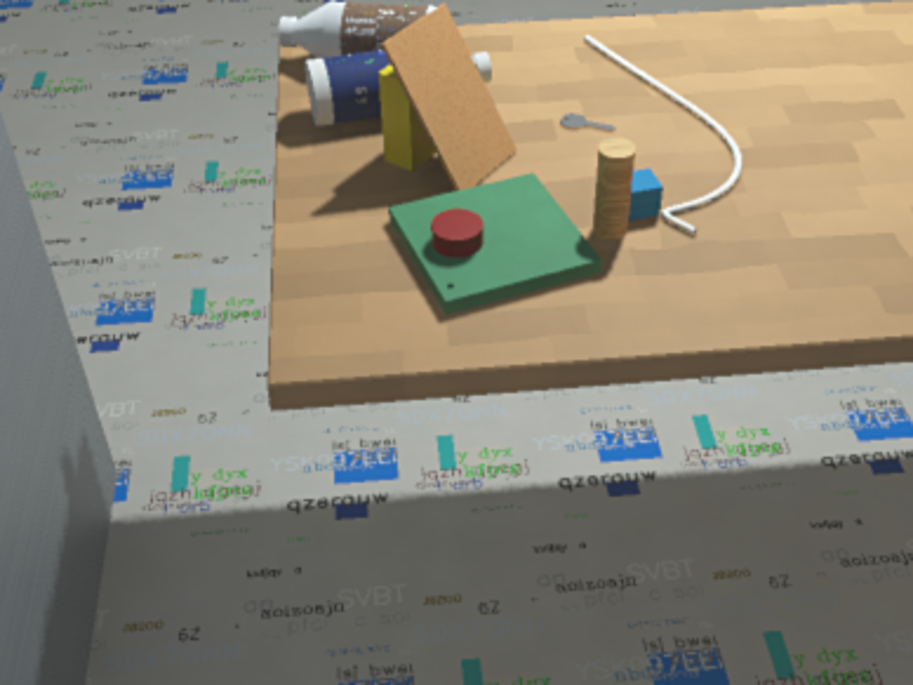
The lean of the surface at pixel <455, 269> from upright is 89 degrees.
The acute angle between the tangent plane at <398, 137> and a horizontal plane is 90 degrees.
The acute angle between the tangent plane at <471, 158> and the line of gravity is 33 degrees.
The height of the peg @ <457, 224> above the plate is 0.02 meters.
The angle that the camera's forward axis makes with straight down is 48 degrees.
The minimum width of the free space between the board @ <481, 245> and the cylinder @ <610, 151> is 0.02 meters.
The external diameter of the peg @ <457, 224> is 0.04 meters.
